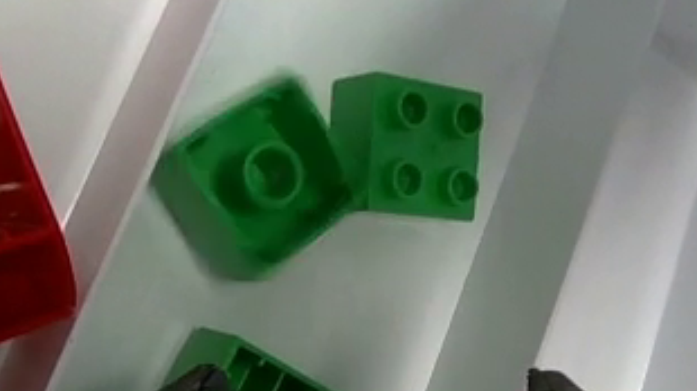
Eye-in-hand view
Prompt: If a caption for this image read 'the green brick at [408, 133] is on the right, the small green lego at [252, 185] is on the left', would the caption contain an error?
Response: no

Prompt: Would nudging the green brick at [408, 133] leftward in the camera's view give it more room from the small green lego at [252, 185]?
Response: no

